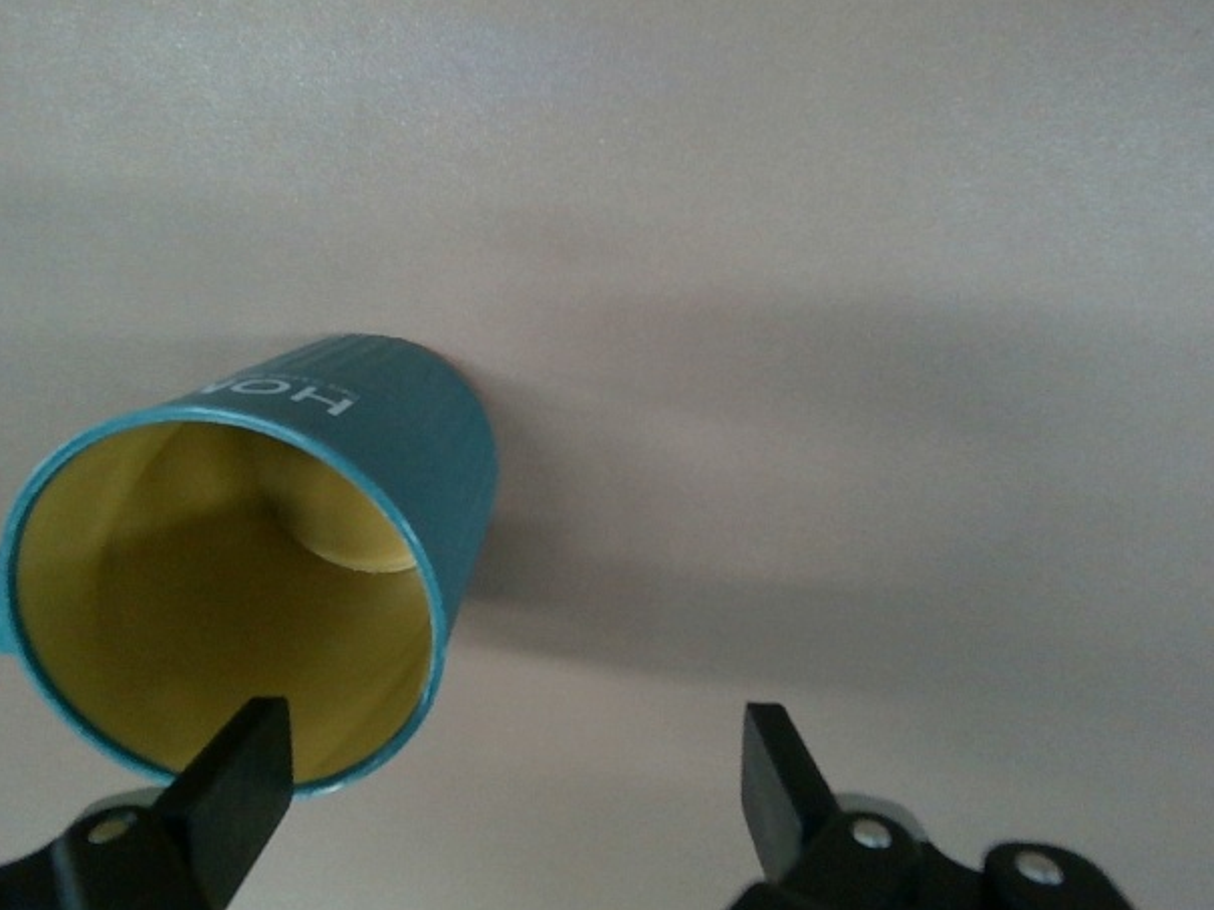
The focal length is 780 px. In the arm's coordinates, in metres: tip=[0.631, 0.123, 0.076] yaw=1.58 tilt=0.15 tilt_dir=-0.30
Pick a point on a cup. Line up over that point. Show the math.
Cup: at (270, 533)
Spot straight below the gripper: (551, 559)
Error right in the picture ≈ -0.086 m
Error up in the picture ≈ 0.011 m
Picture right, in the arm's axes = (cos(yaw), sin(yaw)) = (cos(1.58), sin(1.58)) = (-0.009, 1.000)
Picture up, in the arm's axes = (-sin(yaw), cos(yaw)) = (-1.000, -0.009)
Move = error right × picture right + error up × picture up = -0.086 × (-0.009, 1.000) + 0.011 × (-1.000, -0.009) = (-0.010, -0.086) m
Goal = tip + move = (0.631, 0.123) + (-0.010, -0.086) = (0.621, 0.037) m
Length of the move = √((-0.010)² + (-0.086)²) = 0.087 m
Lined up to begin with (within 0.02 m)? 0.087 ≥ 0.02, so no
